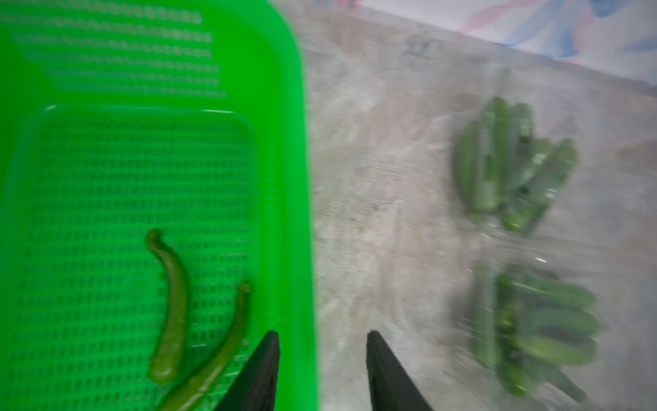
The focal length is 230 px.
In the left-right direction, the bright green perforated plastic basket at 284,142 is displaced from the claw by 2.4 centimetres left.
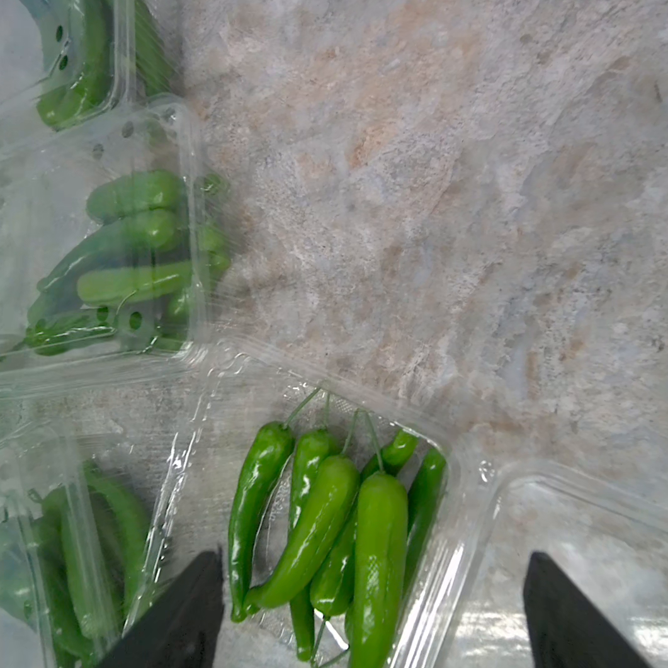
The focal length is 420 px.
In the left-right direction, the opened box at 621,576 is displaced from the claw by 10.4 centimetres right.
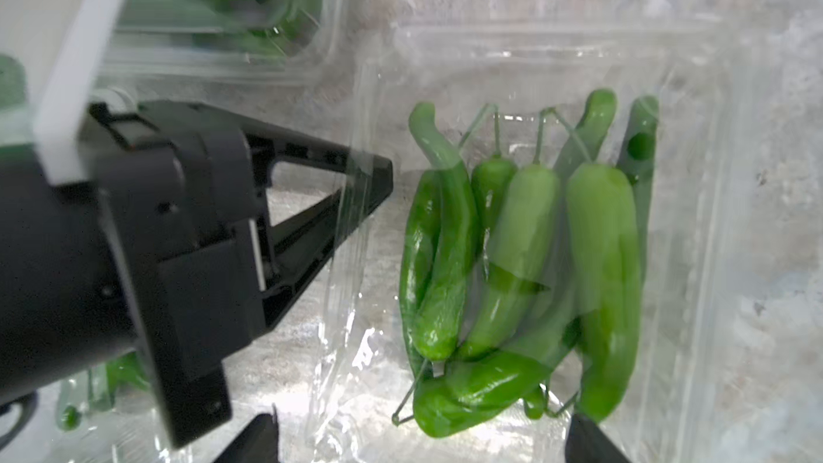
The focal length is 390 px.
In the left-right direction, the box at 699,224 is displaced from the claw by 12.5 centimetres right.
